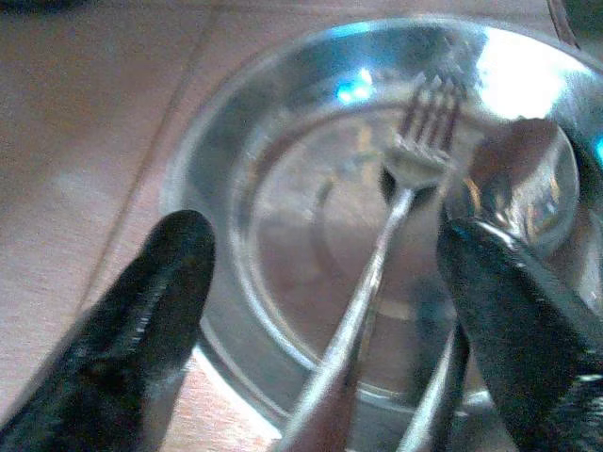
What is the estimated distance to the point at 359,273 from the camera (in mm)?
132

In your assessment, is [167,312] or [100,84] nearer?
[167,312]

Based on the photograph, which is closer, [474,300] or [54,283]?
[474,300]

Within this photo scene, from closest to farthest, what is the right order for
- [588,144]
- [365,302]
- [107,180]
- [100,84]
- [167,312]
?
[167,312], [365,302], [588,144], [107,180], [100,84]

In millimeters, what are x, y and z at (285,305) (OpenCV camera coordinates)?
(-7, 27, 130)

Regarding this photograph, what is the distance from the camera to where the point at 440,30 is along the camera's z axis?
0.154 meters

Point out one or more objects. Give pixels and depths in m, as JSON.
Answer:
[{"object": "spoon", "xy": [521, 169], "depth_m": 0.127}, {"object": "fork", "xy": [415, 160], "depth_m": 0.153}]

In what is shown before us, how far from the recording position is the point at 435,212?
14.0 centimetres

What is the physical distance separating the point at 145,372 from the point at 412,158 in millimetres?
125

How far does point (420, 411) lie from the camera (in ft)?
0.300

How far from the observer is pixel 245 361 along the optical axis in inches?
4.23

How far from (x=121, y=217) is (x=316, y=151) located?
3.49 inches

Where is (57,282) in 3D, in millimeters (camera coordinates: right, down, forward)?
(-99, 23, 151)

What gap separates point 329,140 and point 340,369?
0.098 metres

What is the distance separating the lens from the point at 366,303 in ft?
0.391

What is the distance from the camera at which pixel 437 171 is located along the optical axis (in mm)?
149

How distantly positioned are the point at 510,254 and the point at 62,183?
0.605 feet

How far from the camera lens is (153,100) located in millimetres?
195
